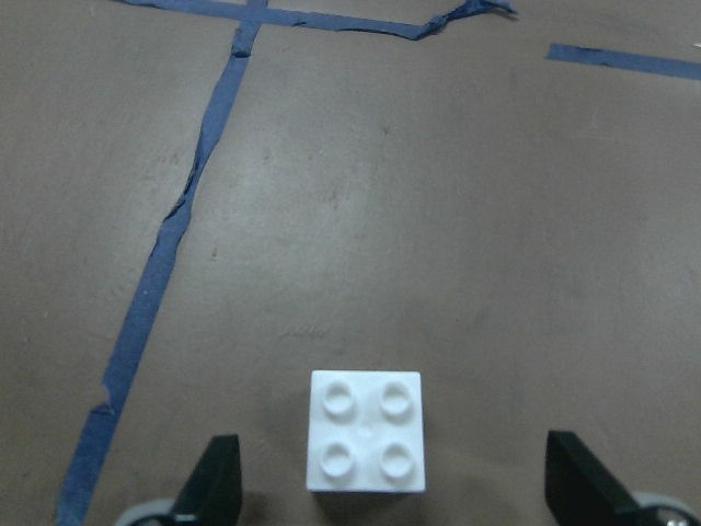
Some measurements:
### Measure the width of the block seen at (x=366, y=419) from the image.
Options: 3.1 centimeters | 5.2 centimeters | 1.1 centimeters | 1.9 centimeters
3.1 centimeters

